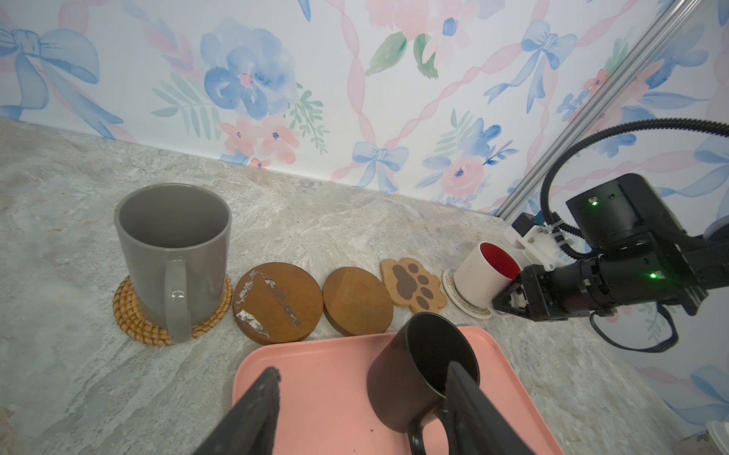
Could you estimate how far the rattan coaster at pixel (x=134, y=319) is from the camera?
25.3 centimeters
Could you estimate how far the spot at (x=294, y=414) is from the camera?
24.9 centimeters
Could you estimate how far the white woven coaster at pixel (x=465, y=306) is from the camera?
44.8 centimeters
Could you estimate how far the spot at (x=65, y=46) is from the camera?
35.7 centimeters
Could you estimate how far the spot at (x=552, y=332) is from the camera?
50.5 centimeters
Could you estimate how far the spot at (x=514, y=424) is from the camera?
33.2 centimeters
